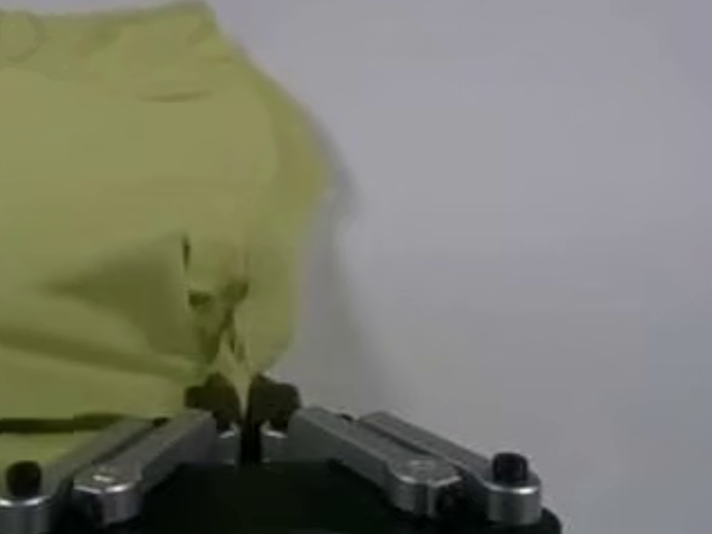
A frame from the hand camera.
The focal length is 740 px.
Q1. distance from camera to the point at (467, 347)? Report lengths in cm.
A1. 29.2

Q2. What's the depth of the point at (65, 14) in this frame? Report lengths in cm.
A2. 45.9

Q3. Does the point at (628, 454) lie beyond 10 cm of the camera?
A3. yes

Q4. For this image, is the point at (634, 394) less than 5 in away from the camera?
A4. no

